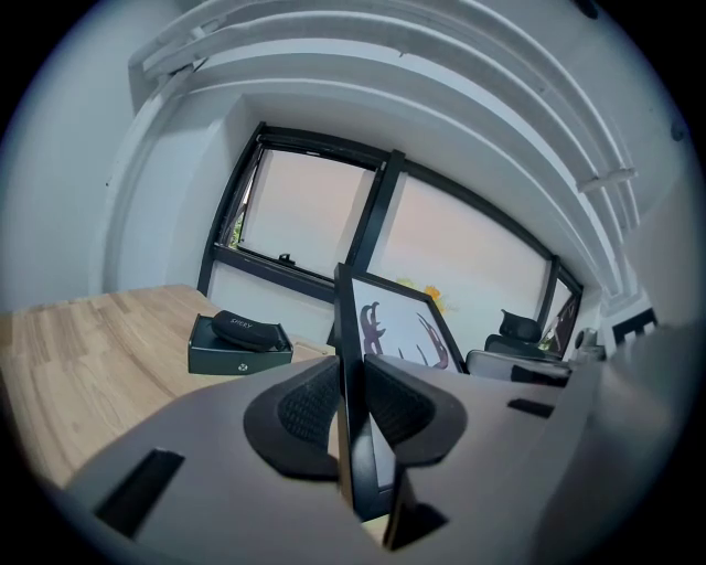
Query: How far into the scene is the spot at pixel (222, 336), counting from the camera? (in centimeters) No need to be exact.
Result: Its depth is about 30 centimeters.
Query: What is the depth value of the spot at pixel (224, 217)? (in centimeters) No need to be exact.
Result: The spot at pixel (224, 217) sits about 85 centimeters away.
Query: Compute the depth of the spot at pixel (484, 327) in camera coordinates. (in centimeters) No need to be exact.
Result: The camera is 99 centimeters from the spot at pixel (484, 327).
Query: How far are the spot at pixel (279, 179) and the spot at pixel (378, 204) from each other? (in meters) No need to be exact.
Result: Roughly 0.69 meters in a straight line.
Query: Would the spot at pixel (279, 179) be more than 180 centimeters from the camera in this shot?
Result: no
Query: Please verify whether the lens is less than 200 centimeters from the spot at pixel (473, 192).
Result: yes
